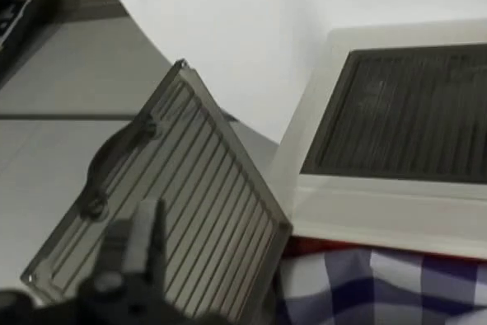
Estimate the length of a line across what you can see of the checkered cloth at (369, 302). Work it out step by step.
Real size ≈ 17.7 cm
Opposite edges: (279, 298), (485, 308)
Size in pixels = sqrt((485 - 279)^2 + (308 - 298)^2) = 206 px
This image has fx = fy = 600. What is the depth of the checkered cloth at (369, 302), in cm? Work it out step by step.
Distance = focal length * real size / size in pixels = 600 * 17.7 / 206 = 51.6 cm
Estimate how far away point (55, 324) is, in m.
0.110
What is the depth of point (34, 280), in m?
0.340
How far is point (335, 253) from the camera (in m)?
0.550
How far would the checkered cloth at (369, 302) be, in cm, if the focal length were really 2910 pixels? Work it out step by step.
Distance = focal length * real size / size in pixels = 2910 * 17.7 / 206 = 250.0 cm
